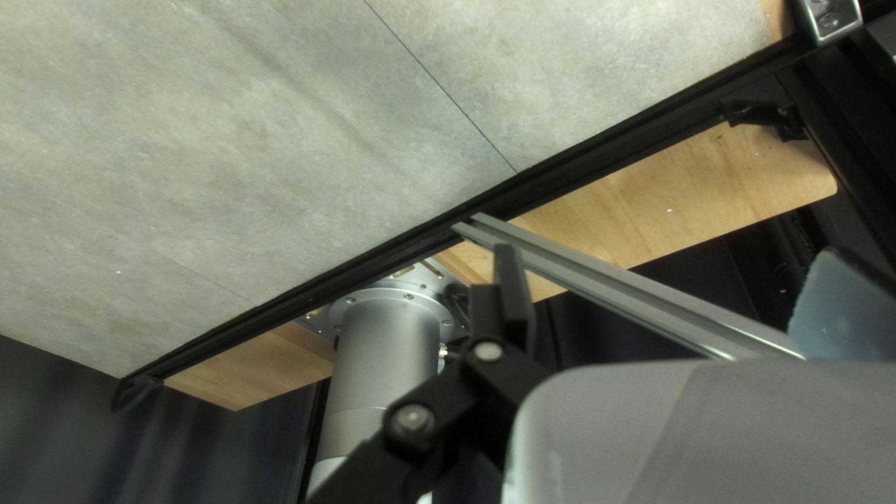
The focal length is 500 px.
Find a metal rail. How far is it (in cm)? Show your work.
Position in the image: (606, 284)
Opposite edges: (620, 314), (636, 273)
Span in the image = √((636 − 620)² + (314 − 273)²) = 44 px
Physical span ≈ 2.2 cm
Depth = focal length × physical span / span in the image = 500 × 2.2 / 44 = 25.0 cm
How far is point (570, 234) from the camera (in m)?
0.40
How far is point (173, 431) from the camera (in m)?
0.78
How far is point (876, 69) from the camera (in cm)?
23.3
